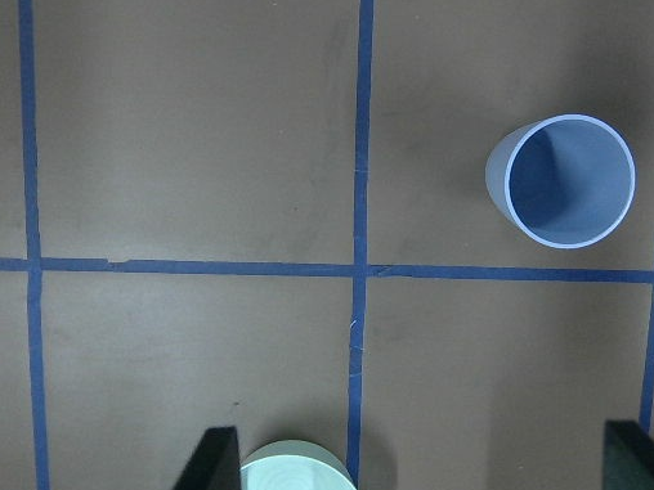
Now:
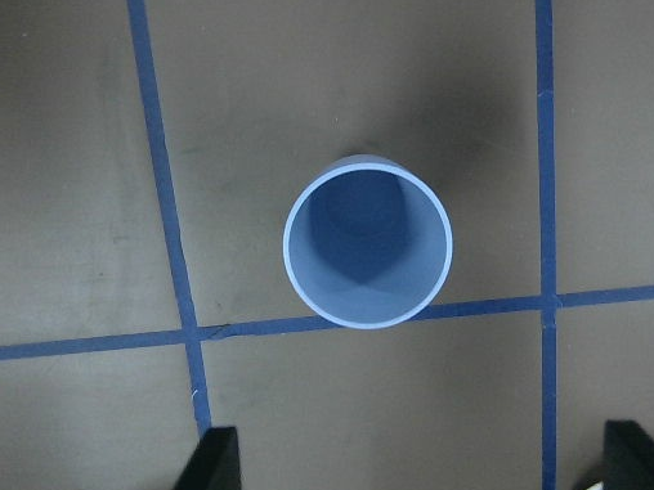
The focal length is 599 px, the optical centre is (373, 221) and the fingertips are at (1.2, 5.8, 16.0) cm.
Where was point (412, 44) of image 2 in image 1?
[577, 49]
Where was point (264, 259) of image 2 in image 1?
[431, 212]
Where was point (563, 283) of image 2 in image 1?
out of view
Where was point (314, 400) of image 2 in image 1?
[452, 341]
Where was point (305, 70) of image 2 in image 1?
[491, 59]
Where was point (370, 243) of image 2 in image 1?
[522, 207]
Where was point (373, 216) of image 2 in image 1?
[529, 185]
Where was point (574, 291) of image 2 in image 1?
out of view
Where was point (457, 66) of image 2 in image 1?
[610, 71]
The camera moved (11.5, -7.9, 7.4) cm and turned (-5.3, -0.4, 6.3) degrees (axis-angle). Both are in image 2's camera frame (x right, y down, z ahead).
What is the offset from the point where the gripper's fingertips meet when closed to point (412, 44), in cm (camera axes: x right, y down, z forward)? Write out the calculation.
In image 1: (577, 49)
Lens distortion: small
With the camera's turn undone = (577, 49) rotated by (5.3, 0.4, -6.3) degrees = (565, -36)
Parallax in x = 565 - 412 = 153 px
Pixels from centre = 565 - 373 = 192 px
Depth = (focal length * move right - pixels from centre * move ahead) / parallax = (599 * 11.5 - 192 * 7.4) / 153 = (6888.5 - 1420.8) / 153 = 5467.7 / 153 = 35.7 cm
Right of the camera = (x - centre x) * depth / focal length = (412 - 373) * 35.7 / 599 = 2.3 cm
Down from the camera = (y - centre y) * depth / focal length = (44 - 221) * 35.7 / 599 = -10.5 cm
From the fingertips = (right, down, depth) - fingertips = (2.3, -10.5, 35.7) - (1.2, 5.8, 16.0) = (1.1, -16.3, 19.7) cm
Is that point where the fingertips would close? no
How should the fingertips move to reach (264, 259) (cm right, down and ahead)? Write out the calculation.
In image 1: (431, 212)
Lens distortion: small
With the camera's turn undone = (431, 212) rotated by (5.3, 0.4, -6.3) degrees = (431, 150)
Parallax in x = 431 - 264 = 167 px
Pixels from centre = 431 - 373 = 58 px
Depth = (focal length * move right - pixels from centre * move ahead) / parallax = (599 * 11.5 - 58 * 7.4) / 167 = (6888.5 - 429.2) / 167 = 6459.3 / 167 = 38.7 cm
Right of the camera = (x - centre x) * depth / focal length = (264 - 373) * 38.7 / 599 = -7.0 cm
Down from the camera = (y - centre y) * depth / focal length = (259 - 221) * 38.7 / 599 = 2.5 cm
From the fingertips = (right, down, depth) - fingertips = (-7.0, 2.5, 38.7) - (1.2, 5.8, 16.0) = (-8.2, -3.3, 22.7) cm
Is that point where the fingertips would close? no
